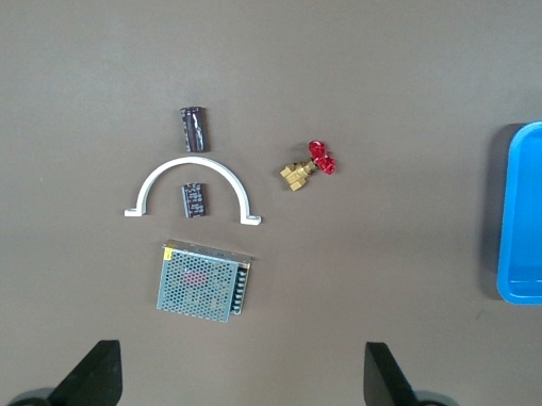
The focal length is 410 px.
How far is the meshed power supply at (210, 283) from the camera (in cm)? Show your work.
Actual size ≈ 12.6 cm
Edge pixels: (161, 273), (244, 290)
Size in the image = √((244 − 161)² + (290 − 273)²) = 85 px
Depth = focal length × actual size ÷ size in the image = 410 × 12.6 ÷ 85 = 60.8 cm
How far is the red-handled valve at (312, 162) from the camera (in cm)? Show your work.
Actual size ≈ 7.1 cm
Edge pixels: (286, 181), (328, 152)
Size in the image = √((328 − 286)² + (181 − 152)²) = 51 px
Depth = focal length × actual size ÷ size in the image = 410 × 7.1 ÷ 51 = 57.1 cm
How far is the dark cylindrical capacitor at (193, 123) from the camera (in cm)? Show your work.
Actual size ≈ 6.4 cm
Edge pixels: (191, 106), (198, 152)
Size in the image = √((198 − 191)² + (152 − 106)²) = 47 px
Depth = focal length × actual size ÷ size in the image = 410 × 6.4 ÷ 47 = 55.8 cm
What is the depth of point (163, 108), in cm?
59.3
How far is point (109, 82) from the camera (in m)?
0.589
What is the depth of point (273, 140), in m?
0.596
